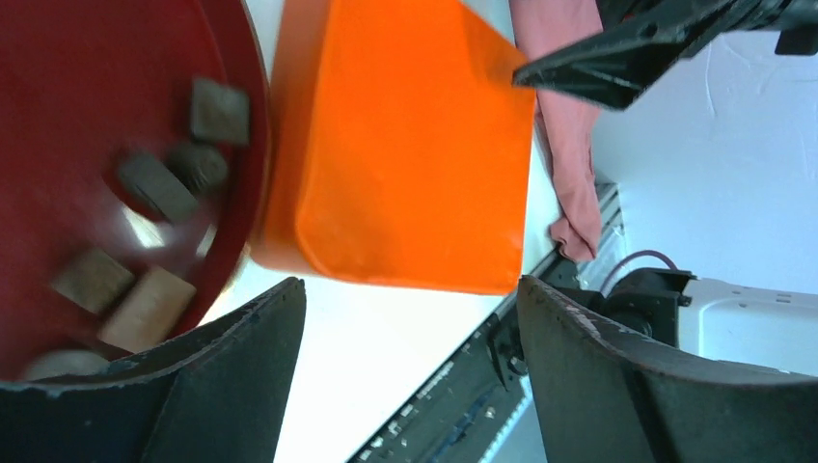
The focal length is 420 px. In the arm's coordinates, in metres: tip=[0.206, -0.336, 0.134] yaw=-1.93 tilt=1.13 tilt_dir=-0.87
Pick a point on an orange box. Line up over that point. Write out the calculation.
Orange box: pixel (401, 116)
Going straight down, the gripper lands at: (270, 272)
Gap right in the picture ≈ 0.055 m
Gap up in the picture ≈ 0.087 m
Picture right, in the arm's axes = (cos(yaw), sin(yaw)) = (cos(-1.93), sin(-1.93)) = (-0.352, -0.936)
Picture up, in the arm's axes = (-sin(yaw), cos(yaw)) = (0.936, -0.352)
Move = gap right × picture right + gap up × picture up = 0.055 × (-0.352, -0.936) + 0.087 × (0.936, -0.352) = (0.062, -0.082) m
Target = tip + move = (0.206, -0.336) + (0.062, -0.082) = (0.268, -0.418) m
Distance to move = √(0.062² + (-0.082)²) = 0.103 m
Lined up already (within 0.02 m)? 0.103 ≥ 0.02, so no
